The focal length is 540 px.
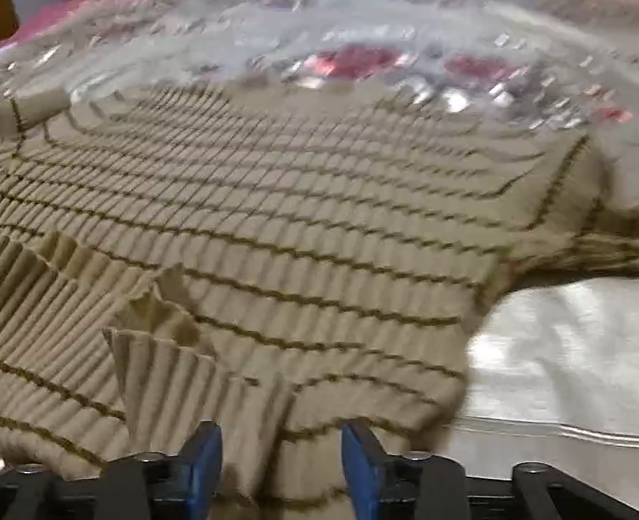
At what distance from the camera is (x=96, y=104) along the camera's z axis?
0.475 m

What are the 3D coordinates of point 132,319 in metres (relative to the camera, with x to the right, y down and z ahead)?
(-0.084, 0.026, 0.230)

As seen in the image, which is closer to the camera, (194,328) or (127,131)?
(194,328)

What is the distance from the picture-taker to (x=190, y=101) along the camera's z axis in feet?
1.523

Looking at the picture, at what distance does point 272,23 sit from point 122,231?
47.1 centimetres

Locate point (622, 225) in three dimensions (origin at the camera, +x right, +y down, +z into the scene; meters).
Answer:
(0.171, -0.022, 0.269)

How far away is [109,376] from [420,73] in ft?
1.371

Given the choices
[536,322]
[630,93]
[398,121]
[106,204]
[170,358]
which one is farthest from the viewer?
[630,93]

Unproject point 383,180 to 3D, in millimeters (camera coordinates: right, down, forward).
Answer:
(40, -50, 335)

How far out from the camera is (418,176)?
33.7 centimetres

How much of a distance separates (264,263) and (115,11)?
0.900m

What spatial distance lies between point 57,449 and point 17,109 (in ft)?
1.343

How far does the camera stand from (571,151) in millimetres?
284

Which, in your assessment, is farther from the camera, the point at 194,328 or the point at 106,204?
the point at 106,204

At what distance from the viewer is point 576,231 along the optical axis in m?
0.269

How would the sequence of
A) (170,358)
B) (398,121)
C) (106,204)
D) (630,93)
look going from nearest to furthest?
(170,358) < (106,204) < (398,121) < (630,93)

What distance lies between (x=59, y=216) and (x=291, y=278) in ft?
0.572

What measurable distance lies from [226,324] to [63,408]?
9.0 cm

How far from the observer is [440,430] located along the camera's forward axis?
214 millimetres

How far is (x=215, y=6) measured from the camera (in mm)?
760

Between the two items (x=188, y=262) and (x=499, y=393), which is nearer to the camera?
(x=499, y=393)

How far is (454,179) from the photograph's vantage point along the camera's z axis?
1.079 feet

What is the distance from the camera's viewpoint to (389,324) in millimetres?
247
